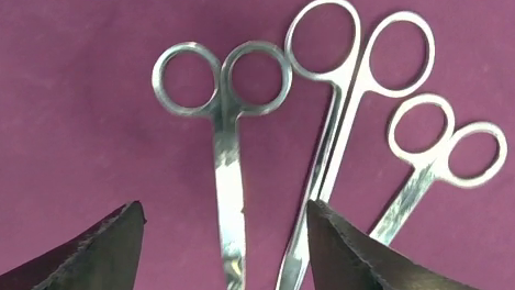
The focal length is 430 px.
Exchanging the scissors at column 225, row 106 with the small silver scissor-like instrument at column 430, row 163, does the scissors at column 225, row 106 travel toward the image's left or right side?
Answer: right
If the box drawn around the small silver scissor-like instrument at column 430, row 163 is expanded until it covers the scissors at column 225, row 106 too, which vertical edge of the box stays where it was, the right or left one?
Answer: right
